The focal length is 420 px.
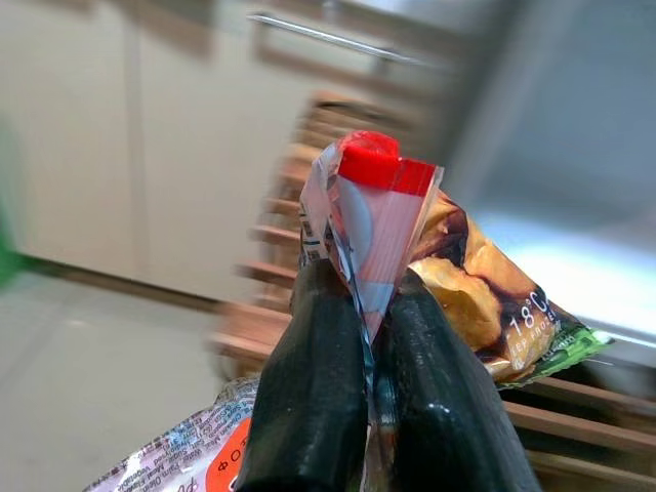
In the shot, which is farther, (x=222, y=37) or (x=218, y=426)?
(x=222, y=37)

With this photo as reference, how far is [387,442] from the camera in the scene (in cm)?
6.4

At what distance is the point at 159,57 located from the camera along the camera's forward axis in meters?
0.644

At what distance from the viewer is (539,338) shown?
0.362 feet

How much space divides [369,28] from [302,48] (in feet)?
0.326

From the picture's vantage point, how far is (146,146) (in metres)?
0.742

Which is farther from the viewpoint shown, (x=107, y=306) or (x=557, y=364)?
(x=107, y=306)

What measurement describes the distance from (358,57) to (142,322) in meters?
0.749

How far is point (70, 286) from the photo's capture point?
3.286 feet

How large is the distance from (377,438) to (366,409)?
0.011 metres

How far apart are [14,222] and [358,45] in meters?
0.804

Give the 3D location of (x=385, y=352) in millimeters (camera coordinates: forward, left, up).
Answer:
(68, -9, -19)

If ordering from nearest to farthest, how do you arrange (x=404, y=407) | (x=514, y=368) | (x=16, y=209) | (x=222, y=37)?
1. (x=404, y=407)
2. (x=514, y=368)
3. (x=222, y=37)
4. (x=16, y=209)

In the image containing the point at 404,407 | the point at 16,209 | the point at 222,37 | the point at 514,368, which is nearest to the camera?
the point at 404,407

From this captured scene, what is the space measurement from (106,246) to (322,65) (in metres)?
0.606

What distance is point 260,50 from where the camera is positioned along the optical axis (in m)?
0.615

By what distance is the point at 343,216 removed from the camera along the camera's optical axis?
7.2 centimetres

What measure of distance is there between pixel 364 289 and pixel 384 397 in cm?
1.8

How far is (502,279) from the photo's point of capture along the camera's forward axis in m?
0.112

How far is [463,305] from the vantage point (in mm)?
105

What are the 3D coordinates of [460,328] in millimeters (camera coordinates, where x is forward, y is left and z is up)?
(106, -34, -23)

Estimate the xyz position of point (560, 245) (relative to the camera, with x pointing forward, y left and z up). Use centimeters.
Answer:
(38.0, -21.3, -0.6)

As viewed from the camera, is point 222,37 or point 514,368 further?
point 222,37
